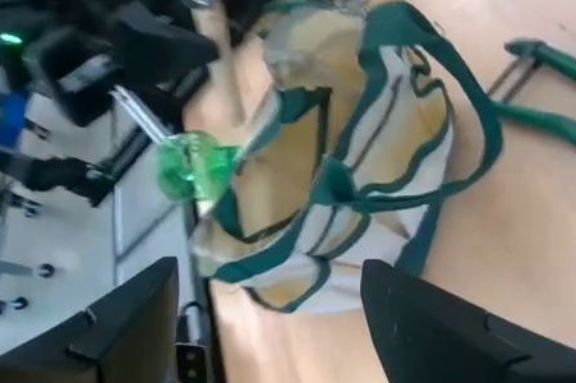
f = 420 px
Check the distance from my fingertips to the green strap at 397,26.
0.164 m
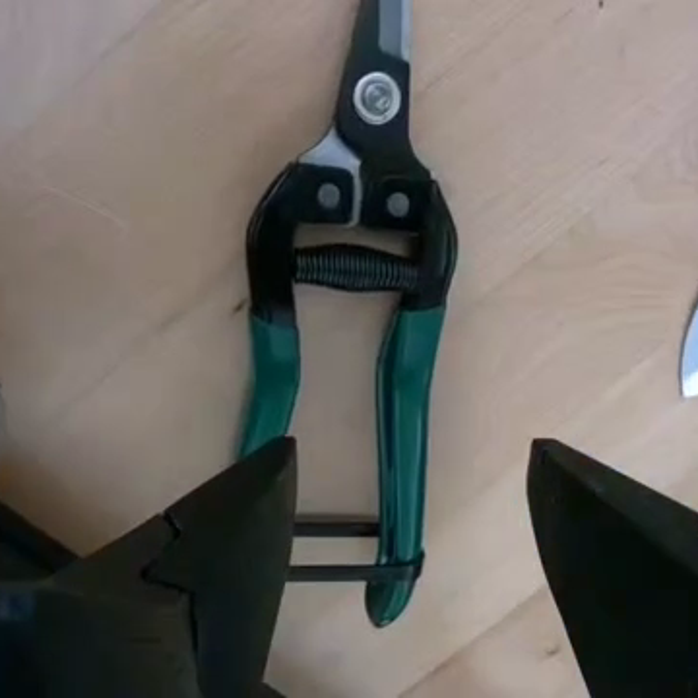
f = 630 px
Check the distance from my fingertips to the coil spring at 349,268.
0.049 m
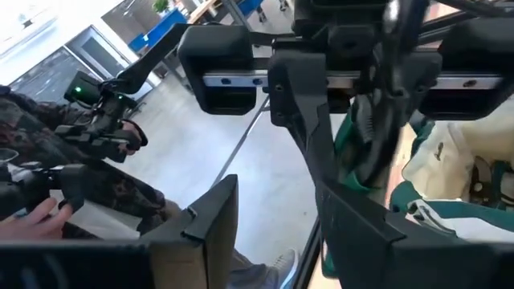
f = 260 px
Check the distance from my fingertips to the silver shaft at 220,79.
0.083 m
